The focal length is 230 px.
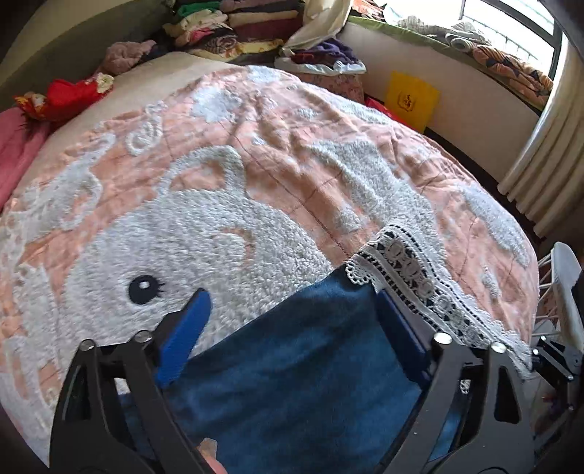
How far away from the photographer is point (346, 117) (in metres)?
0.285

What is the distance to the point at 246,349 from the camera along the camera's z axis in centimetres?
10.8

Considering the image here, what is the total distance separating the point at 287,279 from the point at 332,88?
1282mm

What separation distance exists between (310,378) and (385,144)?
262 mm

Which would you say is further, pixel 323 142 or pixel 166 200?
pixel 323 142

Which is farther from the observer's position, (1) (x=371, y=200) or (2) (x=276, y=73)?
(2) (x=276, y=73)

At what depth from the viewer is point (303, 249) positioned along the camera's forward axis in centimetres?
16.2

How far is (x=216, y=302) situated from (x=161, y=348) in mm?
76

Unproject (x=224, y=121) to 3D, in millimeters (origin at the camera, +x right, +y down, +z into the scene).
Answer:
(-94, -156, 281)

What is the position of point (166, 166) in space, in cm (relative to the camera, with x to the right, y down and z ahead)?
(-14.4, -7.6, 22.3)

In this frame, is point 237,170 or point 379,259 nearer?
point 379,259

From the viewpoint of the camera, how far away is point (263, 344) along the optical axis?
110mm

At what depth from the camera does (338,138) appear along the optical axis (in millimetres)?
246

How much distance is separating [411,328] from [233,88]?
0.468m

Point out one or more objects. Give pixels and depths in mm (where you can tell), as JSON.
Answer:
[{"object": "denim", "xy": [310, 364], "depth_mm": 108}, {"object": "lace hem", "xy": [408, 276]}, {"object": "yellow bag", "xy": [412, 98], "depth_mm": 1039}, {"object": "peach blanket", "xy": [277, 153], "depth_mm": 232}]

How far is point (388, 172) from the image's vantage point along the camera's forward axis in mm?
219

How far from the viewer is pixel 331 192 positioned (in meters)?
0.192

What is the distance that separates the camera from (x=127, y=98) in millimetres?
435
